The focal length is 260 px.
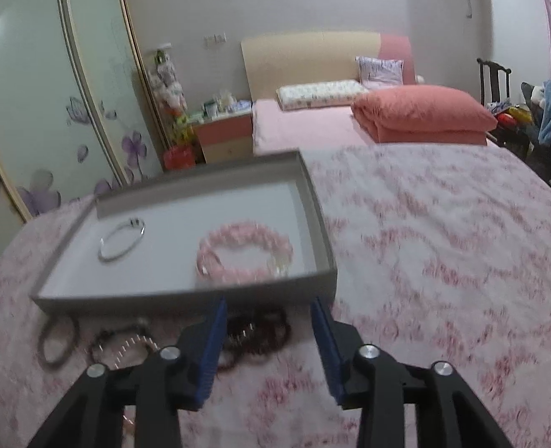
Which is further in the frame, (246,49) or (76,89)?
(246,49)

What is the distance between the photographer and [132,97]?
1.634 m

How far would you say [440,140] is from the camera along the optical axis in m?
1.000

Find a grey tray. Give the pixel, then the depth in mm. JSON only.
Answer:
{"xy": [183, 299], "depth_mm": 171}

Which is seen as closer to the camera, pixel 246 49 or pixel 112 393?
pixel 112 393

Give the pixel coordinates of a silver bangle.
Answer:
(121, 241)

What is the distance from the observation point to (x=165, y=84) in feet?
5.683

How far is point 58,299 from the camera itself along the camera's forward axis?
0.175m

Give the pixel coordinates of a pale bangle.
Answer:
(58,338)

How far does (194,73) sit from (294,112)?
1014 mm

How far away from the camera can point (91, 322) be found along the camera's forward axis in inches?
7.54

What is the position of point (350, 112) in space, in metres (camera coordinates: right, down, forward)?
(0.485, -0.724, 1.507)

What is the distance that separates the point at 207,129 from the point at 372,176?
1.830 meters

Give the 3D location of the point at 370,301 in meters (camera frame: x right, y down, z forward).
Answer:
(0.072, 0.057, 0.178)

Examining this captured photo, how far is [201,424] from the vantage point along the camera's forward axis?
12.1 centimetres

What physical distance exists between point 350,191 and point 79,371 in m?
0.343

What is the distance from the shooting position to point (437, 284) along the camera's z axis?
175mm

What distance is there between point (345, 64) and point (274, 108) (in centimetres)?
77.8

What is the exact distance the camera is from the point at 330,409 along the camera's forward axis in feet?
0.398

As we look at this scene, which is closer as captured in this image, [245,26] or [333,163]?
[333,163]

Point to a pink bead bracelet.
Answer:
[245,254]
